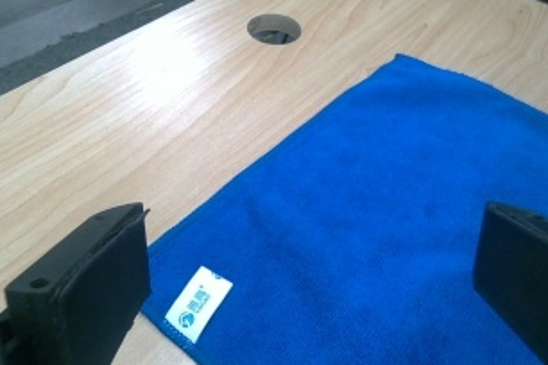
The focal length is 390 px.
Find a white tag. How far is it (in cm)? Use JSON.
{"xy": [196, 305], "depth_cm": 20.0}
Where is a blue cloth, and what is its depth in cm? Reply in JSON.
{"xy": [353, 328], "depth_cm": 19.7}
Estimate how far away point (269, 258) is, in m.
0.218
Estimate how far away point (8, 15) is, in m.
1.304
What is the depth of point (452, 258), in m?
0.224
